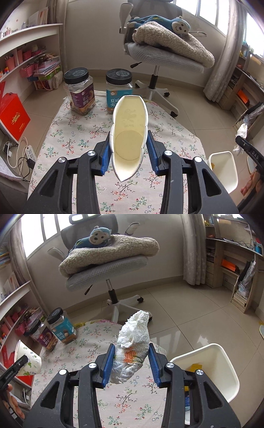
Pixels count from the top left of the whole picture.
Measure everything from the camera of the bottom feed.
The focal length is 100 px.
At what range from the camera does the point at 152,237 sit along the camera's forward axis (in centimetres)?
87.3

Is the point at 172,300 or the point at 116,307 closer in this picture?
the point at 116,307

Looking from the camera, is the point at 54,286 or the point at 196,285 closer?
the point at 54,286

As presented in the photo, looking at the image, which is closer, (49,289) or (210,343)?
(210,343)

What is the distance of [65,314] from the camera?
15.21 inches

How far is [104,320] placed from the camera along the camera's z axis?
20.24 inches

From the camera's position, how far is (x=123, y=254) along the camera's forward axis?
1.326 feet

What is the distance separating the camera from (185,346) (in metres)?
0.57

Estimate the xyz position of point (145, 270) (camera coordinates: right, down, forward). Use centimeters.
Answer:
(16.2, -63.1, 115.1)

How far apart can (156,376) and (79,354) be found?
376 mm

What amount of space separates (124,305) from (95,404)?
0.77 m

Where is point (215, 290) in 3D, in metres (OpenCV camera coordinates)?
(1.138, -0.431, 0.979)

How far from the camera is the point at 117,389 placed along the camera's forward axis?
0.789ft

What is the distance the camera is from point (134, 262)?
1.409ft

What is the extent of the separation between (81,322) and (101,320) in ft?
2.12

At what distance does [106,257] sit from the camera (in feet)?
1.28

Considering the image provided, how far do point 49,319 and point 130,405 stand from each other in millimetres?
437
